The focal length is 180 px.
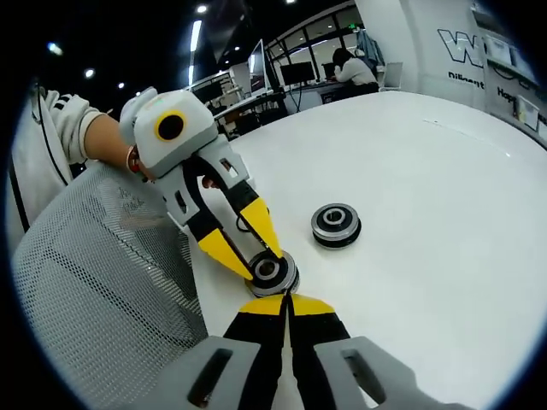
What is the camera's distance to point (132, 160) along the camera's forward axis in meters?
0.164

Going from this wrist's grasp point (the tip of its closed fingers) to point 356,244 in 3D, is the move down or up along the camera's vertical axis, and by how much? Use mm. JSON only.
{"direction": "up", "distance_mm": 32}

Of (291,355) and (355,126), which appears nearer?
(291,355)

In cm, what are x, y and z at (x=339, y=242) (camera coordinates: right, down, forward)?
(4.9, 2.6, 14.3)

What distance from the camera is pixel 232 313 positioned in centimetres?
13.0

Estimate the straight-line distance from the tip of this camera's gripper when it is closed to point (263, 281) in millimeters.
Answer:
19

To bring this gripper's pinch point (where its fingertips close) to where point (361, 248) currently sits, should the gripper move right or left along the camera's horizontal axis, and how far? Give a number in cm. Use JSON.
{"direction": "right", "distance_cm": 6.5}

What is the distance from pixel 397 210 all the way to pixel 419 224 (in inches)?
1.14

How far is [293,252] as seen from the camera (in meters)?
0.163

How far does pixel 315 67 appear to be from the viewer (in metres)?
3.049

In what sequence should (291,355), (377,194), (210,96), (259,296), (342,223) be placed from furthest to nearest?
1. (210,96)
2. (377,194)
3. (342,223)
4. (259,296)
5. (291,355)

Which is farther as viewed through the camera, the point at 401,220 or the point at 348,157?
the point at 348,157

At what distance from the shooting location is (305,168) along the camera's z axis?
274mm

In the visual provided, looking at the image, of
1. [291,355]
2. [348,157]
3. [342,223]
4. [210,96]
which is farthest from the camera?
[210,96]

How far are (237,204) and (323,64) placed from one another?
3982mm

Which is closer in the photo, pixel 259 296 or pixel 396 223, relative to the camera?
pixel 259 296

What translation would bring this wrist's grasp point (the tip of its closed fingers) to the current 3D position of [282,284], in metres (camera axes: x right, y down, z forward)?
(-0.003, -0.008, -0.004)

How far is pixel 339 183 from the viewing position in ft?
0.721

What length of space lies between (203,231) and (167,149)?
0.259ft

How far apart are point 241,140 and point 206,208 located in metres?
0.462

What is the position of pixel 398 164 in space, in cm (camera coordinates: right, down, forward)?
(16.8, -6.5, 21.3)

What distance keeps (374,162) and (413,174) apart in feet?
0.202

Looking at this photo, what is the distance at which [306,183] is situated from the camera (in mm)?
242

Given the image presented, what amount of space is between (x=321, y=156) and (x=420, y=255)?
222 millimetres

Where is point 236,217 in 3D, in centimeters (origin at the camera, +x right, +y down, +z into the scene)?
(-5.8, 0.9, 23.2)

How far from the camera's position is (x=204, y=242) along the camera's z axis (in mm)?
128

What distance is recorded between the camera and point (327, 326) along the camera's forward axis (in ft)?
0.217
